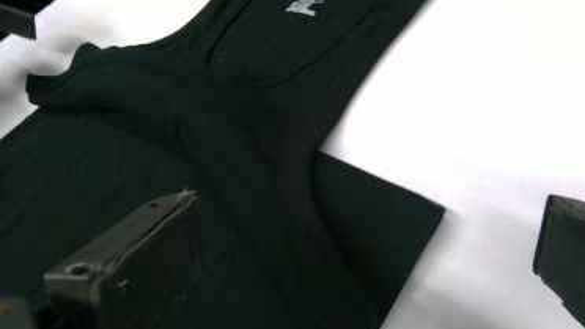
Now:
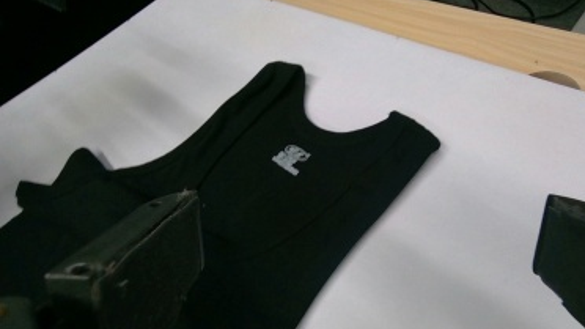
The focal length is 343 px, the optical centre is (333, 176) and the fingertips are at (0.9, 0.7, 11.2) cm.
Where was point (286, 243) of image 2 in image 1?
[312, 66]
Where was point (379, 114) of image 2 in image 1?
out of view
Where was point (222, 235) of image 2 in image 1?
[245, 75]
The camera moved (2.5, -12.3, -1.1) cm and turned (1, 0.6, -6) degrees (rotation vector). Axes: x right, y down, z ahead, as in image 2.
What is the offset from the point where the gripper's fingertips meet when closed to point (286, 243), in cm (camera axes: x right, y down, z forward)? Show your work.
Same point in image 1: (312, 66)
Lens distortion: small
Corrected for the turn = (312, 66) rotated by (-1, -0.6, 6) degrees = (320, 71)
Parallax in y = 71 - 243 = -172 px
Pixels from centre = 71 - 176 = -105 px
Depth = (focal length * move down - pixels from centre * move ahead) / parallax = (343 * (-12.3) - (-105) * (-1.1)) / (-172) = (-4218.9 - 115.5) / (-172) = -4334.4 / (-172) = 25.2 cm
Right of the camera = (x - centre x) * depth / focal length = (286 - 333) * 25.2 / 343 = -3.5 cm
Down from the camera = (y - centre y) * depth / focal length = (243 - 176) * 25.2 / 343 = 4.9 cm
From the fingertips = (right, down, depth) - fingertips = (-3.5, 4.9, 25.2) - (0.9, 0.7, 11.2) = (-4.4, 4.2, 14.0) cm
Between the fingers? no
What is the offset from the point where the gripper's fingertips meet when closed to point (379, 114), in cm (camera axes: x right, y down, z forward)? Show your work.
Same point in image 1: out of view, so can't triangulate
Depth ≈ 30.3 cm
Right of the camera = (x - centre x) * depth / focal length = (379 - 333) * 30.3 / 343 = 4.1 cm
Down from the camera = (y - centre y) * depth / focal length = (114 - 176) * 30.3 / 343 = -5.5 cm
From the fingertips = (right, down, depth) - fingertips = (4.1, -5.5, 30.3) - (0.9, 0.7, 11.2) = (3.2, -6.2, 19.1) cm
Between the fingers? no
